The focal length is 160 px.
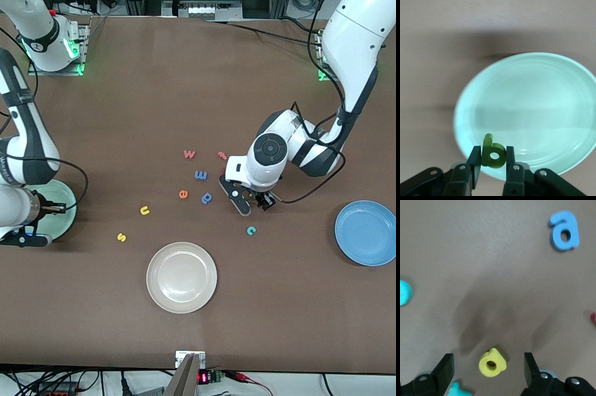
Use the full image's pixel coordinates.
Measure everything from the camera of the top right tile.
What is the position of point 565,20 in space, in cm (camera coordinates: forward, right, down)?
(17.7, 7.7, -8.8)

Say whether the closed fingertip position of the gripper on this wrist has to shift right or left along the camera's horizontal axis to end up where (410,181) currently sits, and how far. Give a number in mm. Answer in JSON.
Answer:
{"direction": "left", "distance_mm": 52}

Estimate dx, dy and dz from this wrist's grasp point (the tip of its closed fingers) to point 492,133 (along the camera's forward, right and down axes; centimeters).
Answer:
(6.8, -0.4, -0.9)

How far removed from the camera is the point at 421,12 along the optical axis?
0.177 metres

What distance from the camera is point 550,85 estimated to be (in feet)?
0.667

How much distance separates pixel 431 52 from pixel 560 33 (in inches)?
6.13

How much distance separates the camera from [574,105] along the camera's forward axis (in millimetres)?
213

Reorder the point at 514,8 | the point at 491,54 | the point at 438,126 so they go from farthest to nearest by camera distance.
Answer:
the point at 438,126 → the point at 491,54 → the point at 514,8

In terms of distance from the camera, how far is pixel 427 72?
0.204m

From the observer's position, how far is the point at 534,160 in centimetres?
24.8

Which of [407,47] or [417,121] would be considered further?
[417,121]

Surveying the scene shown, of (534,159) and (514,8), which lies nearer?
(514,8)

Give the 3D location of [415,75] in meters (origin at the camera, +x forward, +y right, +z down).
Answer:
(0.206, -0.106, -0.028)

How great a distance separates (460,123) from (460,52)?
8.9cm

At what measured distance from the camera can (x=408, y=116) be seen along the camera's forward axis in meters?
0.230

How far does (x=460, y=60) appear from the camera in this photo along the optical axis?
0.197 meters

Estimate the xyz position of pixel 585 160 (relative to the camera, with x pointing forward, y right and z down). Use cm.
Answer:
(25.3, 14.4, 10.4)

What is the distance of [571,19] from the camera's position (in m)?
0.176

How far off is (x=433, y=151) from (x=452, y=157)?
0.031m

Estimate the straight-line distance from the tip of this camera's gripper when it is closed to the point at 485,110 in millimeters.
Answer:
71

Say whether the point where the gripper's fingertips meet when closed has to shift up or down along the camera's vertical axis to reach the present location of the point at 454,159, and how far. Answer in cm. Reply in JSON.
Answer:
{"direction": "down", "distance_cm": 4.0}

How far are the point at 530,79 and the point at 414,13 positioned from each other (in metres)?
0.151

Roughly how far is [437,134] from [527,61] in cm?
17.0

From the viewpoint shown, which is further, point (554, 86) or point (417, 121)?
point (417, 121)

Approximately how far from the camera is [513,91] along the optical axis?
20.8 cm

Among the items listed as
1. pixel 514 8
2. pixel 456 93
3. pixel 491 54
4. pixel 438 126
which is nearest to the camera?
pixel 514 8
